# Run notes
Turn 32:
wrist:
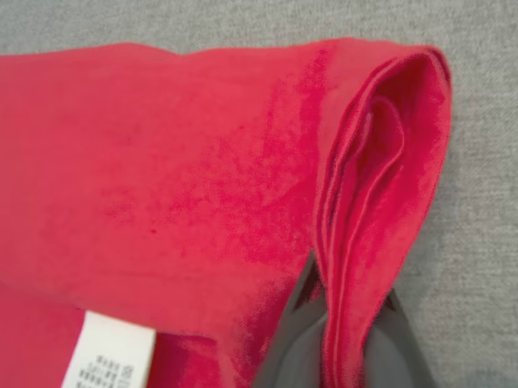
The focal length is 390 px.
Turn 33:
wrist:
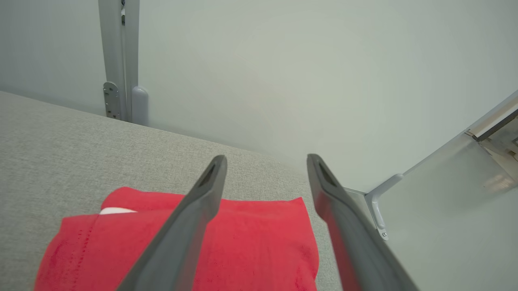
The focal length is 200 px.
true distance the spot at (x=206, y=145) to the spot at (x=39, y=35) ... 46.7 cm
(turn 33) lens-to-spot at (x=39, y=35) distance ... 40.7 cm
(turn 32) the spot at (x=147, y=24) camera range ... 16.7 cm
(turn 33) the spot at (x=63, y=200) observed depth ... 18.8 cm
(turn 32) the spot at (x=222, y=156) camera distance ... 11.4 cm
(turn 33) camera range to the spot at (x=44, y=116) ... 24.8 cm
